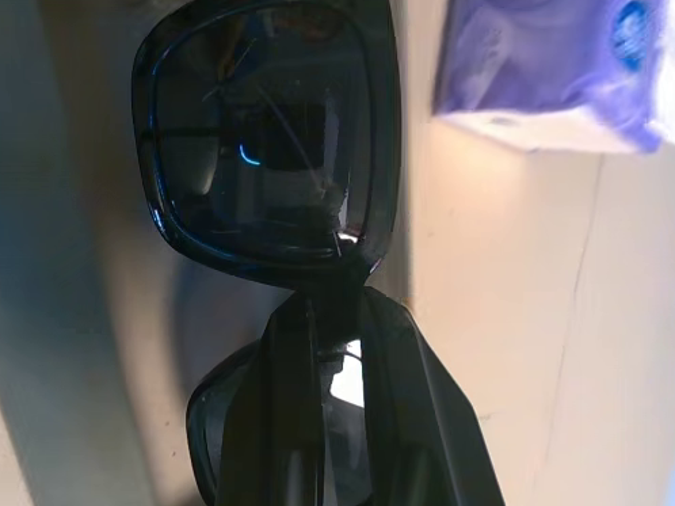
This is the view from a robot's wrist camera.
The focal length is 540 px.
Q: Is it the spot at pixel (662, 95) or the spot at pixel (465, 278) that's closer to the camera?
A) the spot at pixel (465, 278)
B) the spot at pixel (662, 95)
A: B)
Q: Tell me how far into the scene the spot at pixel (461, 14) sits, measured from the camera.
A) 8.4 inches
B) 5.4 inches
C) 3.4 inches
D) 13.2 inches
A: A)
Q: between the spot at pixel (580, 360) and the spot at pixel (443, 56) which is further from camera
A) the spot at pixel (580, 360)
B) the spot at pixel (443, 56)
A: A)
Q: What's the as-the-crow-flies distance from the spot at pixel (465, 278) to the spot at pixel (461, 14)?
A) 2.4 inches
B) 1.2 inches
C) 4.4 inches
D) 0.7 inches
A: C)
